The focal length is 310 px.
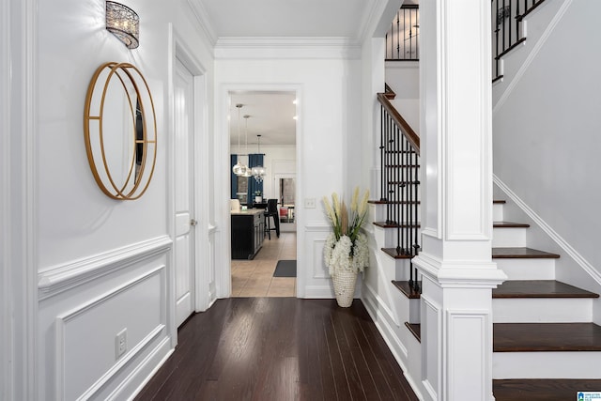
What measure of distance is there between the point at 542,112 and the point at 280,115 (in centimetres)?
531

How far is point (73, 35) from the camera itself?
52.3 inches

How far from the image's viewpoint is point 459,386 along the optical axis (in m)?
1.36

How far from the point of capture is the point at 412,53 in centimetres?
481

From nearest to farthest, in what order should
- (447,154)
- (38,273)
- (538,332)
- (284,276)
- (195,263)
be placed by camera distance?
(38,273) → (447,154) → (538,332) → (195,263) → (284,276)

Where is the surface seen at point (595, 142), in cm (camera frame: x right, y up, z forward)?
(169, 33, 178)

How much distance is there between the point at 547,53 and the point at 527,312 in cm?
177

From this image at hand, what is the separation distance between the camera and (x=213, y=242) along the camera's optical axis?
133 inches

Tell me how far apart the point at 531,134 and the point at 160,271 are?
2.87 meters

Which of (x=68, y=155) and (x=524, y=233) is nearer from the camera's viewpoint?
(x=68, y=155)

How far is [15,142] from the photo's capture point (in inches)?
41.5

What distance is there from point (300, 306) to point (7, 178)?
2627 mm

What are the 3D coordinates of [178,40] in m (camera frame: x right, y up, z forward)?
(-0.95, 1.25, 2.43)

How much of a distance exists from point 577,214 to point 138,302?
2.71m

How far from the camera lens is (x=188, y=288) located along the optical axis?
2.89 metres

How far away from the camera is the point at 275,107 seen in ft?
20.6

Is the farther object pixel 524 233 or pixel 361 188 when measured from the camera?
pixel 361 188

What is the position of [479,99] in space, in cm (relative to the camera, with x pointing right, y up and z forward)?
(80, 45, 139)

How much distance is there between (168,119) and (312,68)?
6.02ft

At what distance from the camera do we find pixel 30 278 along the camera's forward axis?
1088mm

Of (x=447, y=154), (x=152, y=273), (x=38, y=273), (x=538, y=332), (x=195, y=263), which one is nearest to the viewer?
(x=38, y=273)

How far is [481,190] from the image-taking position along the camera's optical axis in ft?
4.53

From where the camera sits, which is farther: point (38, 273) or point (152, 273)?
point (152, 273)
